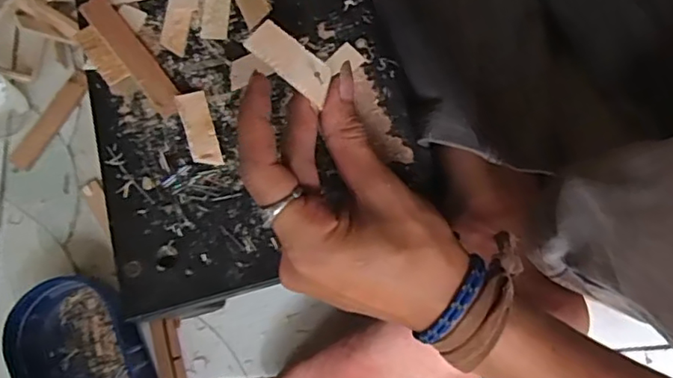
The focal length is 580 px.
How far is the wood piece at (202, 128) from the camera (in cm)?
37.7
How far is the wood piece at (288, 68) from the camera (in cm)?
29.1
